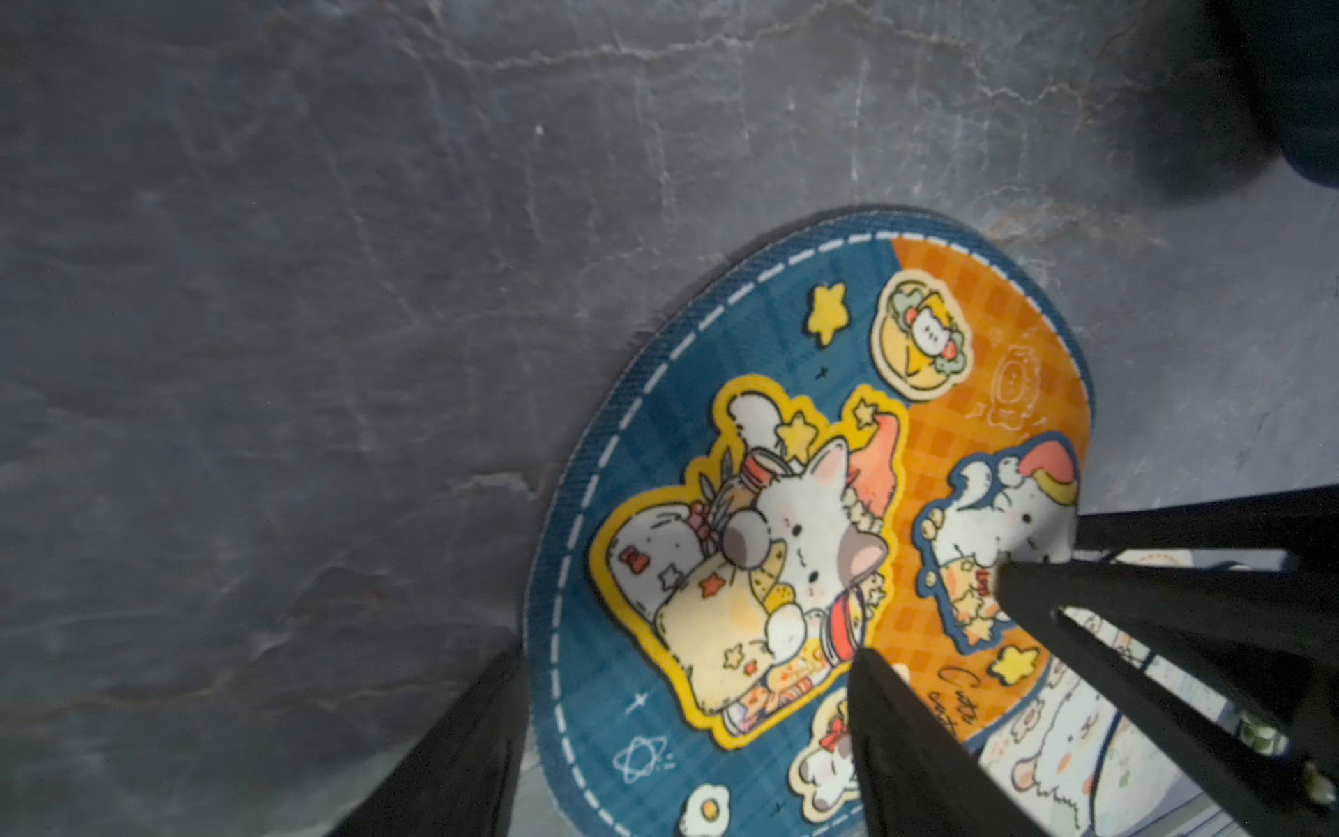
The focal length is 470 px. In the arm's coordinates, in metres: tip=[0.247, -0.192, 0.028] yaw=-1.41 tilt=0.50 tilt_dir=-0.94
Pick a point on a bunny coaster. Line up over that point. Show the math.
Bunny coaster: at (834, 446)
Going straight down, the gripper lands at: (653, 647)
Gap right in the picture ≈ 0.047 m
Gap up in the picture ≈ 0.037 m
Picture right, in the arm's axes = (cos(yaw), sin(yaw)) = (cos(-1.41), sin(-1.41)) = (0.160, -0.987)
Picture up, in the arm's axes = (-sin(yaw), cos(yaw)) = (0.987, 0.160)
Move = gap right * picture right + gap up * picture up = 0.047 * (0.160, -0.987) + 0.037 * (0.987, 0.160) = (0.044, -0.040) m
Target = tip + move = (0.247, -0.192) + (0.044, -0.040) = (0.291, -0.232) m
Distance to move = sqrt(0.044^2 + (-0.040)^2) = 0.059 m
Lined up already (within 0.02 m)? 0.059 >= 0.02, so no
